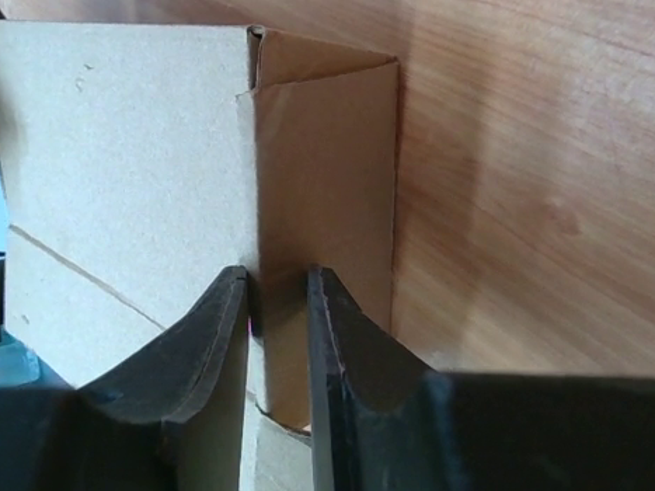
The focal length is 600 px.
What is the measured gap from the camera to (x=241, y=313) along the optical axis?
12.1cm

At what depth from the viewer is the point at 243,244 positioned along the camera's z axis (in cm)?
13.7

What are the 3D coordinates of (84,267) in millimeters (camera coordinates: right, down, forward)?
(-85, 8, 205)

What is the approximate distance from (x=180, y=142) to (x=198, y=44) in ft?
0.09

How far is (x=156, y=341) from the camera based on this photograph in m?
0.10

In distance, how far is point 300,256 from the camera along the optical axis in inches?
5.64

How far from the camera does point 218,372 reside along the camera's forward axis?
8.4 cm

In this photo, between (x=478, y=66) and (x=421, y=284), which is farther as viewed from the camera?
(x=421, y=284)

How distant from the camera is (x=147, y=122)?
157 millimetres

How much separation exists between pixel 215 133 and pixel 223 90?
11 mm

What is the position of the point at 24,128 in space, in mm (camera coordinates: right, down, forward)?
(-115, -44, 216)

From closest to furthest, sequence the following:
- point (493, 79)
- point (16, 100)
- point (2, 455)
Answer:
point (2, 455) < point (493, 79) < point (16, 100)

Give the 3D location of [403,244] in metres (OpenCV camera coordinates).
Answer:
(0.021, 0.000, 0.171)

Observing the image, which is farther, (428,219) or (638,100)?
(428,219)

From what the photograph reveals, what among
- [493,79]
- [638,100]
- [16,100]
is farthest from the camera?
[16,100]

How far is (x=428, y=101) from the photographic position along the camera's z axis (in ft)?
0.49

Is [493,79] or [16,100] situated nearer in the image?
[493,79]

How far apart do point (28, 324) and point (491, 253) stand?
208 mm

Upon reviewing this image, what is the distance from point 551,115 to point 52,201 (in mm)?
171

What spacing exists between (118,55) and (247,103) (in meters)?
0.06

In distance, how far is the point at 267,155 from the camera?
127 millimetres

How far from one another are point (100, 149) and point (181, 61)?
0.05m

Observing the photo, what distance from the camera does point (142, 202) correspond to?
169 mm
